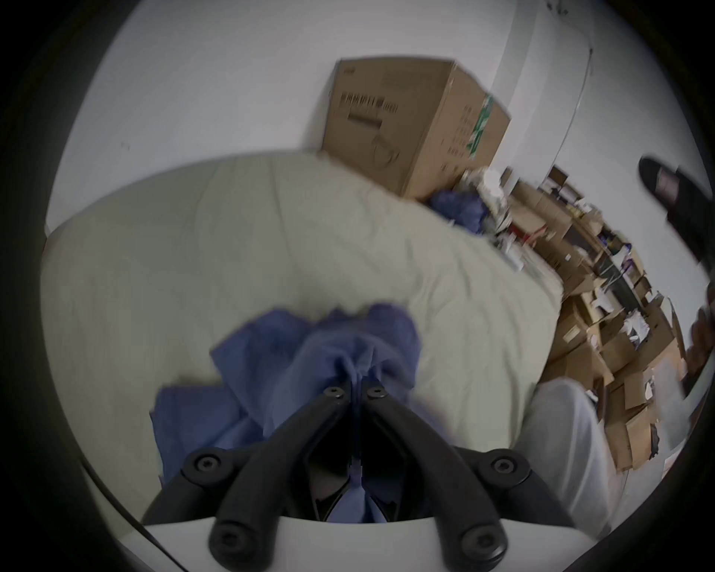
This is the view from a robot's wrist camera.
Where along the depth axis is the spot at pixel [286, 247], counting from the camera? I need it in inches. Roughly 14.1 inches
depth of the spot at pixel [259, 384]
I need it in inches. Roughly 7.1 inches
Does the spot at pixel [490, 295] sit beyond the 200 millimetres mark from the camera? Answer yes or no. Yes
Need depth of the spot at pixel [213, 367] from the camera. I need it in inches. Roughly 7.7 inches
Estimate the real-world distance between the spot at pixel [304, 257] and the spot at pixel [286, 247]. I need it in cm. Roughly 4.2 centimetres
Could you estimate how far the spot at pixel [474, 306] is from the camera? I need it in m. Roughly 0.371 metres
